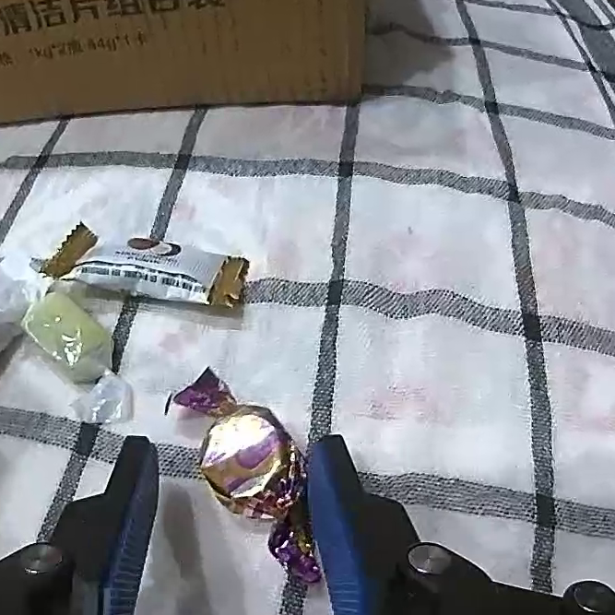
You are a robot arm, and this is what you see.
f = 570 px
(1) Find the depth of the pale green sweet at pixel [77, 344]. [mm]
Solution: 150 mm
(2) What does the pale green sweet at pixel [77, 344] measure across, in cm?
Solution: 1.6 cm
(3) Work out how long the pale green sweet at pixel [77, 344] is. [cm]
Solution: 2.8 cm
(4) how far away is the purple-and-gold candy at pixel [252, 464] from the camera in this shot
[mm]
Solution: 119 mm
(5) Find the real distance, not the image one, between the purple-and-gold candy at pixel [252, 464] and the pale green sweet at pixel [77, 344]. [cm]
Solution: 6.0 cm
